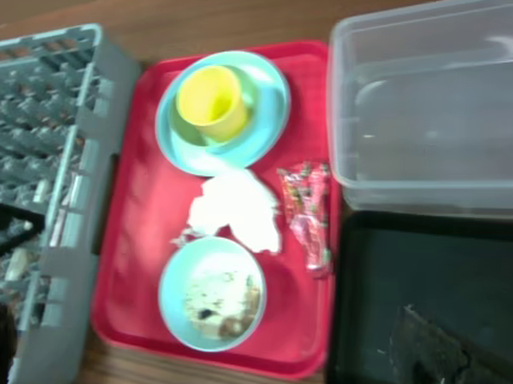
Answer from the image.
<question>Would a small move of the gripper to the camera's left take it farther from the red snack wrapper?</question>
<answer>yes</answer>
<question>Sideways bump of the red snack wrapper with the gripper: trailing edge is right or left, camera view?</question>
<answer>left</answer>
